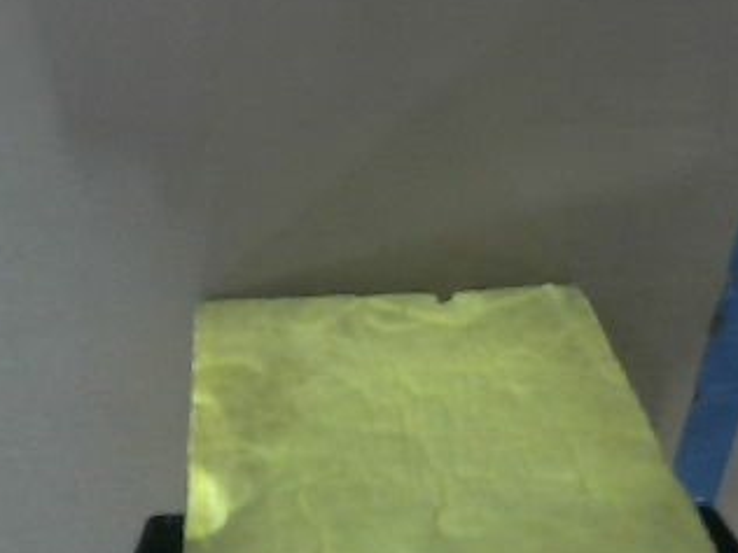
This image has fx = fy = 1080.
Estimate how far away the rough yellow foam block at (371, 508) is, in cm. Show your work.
Physical span: about 5.8 cm
Edge pixels: (190, 508), (690, 508)
Span in the image = 690 - 190 = 500 px
Depth = focal length * physical span / span in the image = 1080 * 5.8 / 500 = 12.5 cm
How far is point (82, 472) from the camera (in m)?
0.181
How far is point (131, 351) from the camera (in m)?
0.169
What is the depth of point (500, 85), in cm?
15.3
